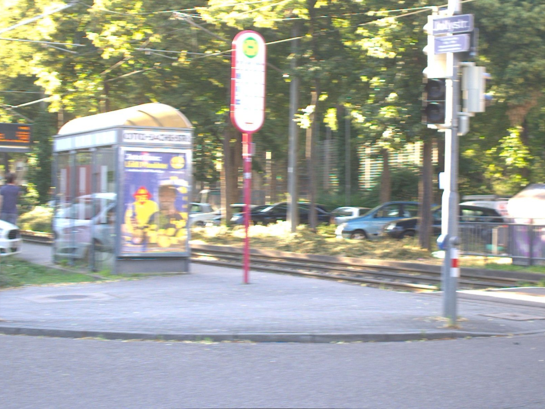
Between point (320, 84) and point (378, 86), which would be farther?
point (320, 84)

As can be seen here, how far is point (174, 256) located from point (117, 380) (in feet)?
36.0

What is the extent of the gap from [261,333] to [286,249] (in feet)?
68.3

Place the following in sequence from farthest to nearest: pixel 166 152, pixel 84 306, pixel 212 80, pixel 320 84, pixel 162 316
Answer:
1. pixel 212 80
2. pixel 320 84
3. pixel 166 152
4. pixel 84 306
5. pixel 162 316

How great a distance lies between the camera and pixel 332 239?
3369 centimetres

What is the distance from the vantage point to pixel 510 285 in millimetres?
21037

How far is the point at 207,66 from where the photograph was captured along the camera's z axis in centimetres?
4098

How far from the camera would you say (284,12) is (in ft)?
109

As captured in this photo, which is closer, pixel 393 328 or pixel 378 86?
pixel 393 328

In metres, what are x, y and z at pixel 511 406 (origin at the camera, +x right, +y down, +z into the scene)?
(1.68, 1.42, 8.27)

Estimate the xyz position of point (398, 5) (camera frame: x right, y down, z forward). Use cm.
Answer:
(305, -479, 2831)

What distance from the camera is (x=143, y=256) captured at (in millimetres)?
20026

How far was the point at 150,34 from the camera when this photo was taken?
39442 millimetres

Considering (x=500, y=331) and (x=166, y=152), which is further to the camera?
(x=166, y=152)

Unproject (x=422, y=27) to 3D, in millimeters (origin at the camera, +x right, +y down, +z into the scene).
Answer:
(3553, -4172, 27736)

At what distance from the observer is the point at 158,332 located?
39.7 feet

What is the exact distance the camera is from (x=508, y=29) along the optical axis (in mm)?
27512

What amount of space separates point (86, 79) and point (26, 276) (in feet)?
105

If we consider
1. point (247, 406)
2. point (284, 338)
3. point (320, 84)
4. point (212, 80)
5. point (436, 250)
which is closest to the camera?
point (247, 406)

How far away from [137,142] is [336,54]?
55.1 ft

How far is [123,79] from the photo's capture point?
48344 mm

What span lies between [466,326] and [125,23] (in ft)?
89.1

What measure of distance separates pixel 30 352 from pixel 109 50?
33945 millimetres
